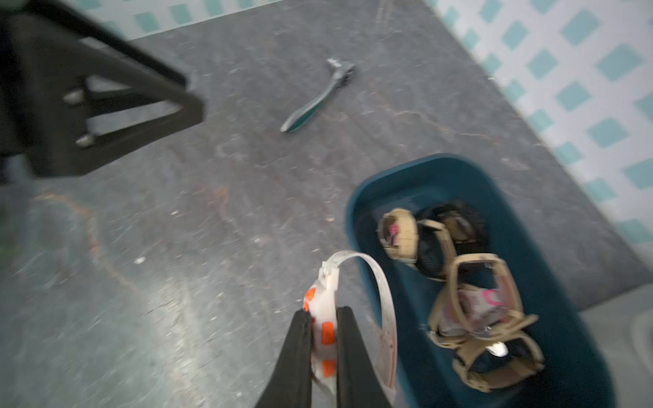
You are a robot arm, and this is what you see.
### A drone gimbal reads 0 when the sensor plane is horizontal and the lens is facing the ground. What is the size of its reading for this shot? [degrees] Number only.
20

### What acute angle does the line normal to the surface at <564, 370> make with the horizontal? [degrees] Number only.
7

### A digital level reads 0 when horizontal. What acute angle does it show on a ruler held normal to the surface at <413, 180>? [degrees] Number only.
7

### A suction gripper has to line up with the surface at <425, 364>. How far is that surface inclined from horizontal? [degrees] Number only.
0

